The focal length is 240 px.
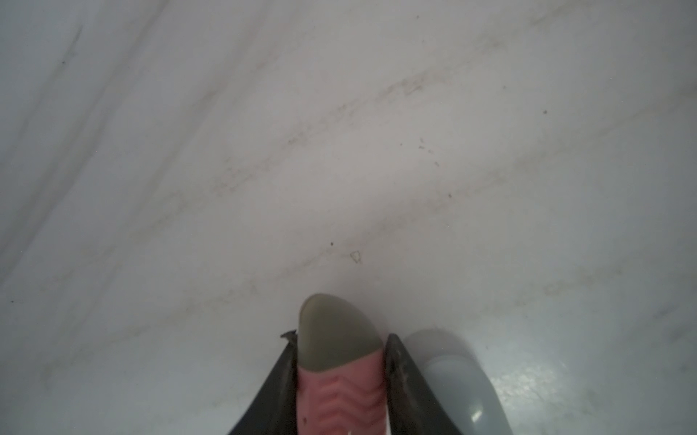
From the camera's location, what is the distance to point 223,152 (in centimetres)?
11.1

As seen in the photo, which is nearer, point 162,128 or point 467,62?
point 467,62

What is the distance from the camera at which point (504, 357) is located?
0.294ft

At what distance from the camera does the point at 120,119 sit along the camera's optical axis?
0.402 ft

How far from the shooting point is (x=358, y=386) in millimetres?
78

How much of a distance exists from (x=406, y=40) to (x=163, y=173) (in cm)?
12.3

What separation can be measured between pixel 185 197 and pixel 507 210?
13.7cm

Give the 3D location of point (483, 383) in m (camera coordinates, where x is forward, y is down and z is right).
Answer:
(0.090, 0.059, 0.051)

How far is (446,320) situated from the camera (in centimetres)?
9.3

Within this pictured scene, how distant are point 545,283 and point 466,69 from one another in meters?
0.079

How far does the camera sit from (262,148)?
10.8cm

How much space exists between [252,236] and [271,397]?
0.060 metres

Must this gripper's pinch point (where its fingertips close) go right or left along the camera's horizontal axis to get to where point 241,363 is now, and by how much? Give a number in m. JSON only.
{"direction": "left", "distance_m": 0.047}

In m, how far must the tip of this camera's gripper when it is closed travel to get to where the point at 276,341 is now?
0.032

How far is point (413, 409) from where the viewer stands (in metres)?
0.062

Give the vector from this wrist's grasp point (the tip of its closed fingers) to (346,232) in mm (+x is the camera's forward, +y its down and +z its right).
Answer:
(6, -42, 0)

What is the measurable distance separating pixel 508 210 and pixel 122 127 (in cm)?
17.8

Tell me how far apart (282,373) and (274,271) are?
0.134ft

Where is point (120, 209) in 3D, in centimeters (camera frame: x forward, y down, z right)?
(12.2, -0.1, -11.3)

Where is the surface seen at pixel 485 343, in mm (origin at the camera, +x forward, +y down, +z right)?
(91, 46, 52)

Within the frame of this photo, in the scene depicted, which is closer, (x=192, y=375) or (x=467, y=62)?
(x=467, y=62)

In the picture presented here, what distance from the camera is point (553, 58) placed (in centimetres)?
8.7

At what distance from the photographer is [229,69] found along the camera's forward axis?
0.364ft

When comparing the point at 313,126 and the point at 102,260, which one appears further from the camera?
the point at 102,260

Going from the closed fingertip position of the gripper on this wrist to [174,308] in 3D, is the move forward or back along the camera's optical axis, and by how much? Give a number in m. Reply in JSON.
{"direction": "forward", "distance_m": 0.021}
